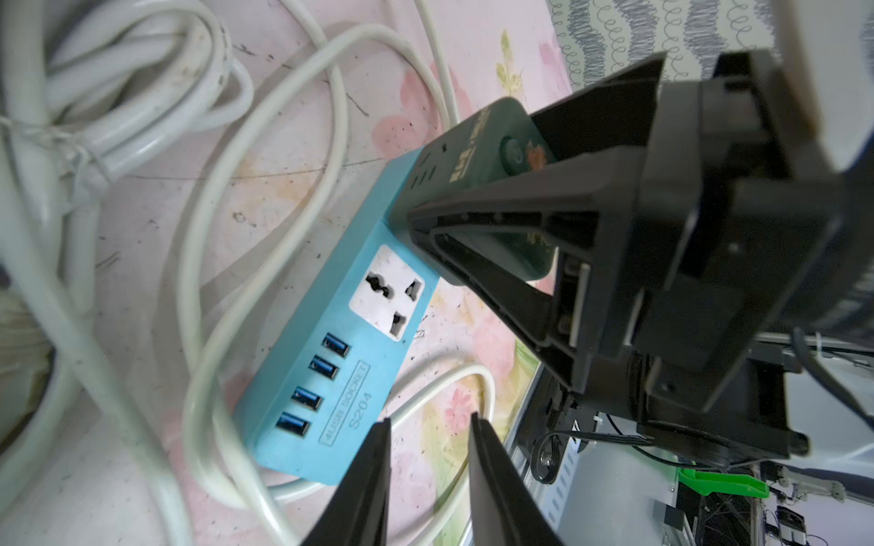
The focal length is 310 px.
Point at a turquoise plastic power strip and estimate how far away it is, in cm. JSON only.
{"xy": [307, 410], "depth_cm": 12.2}
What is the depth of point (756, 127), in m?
0.07
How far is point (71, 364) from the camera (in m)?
0.09
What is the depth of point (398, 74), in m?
0.20
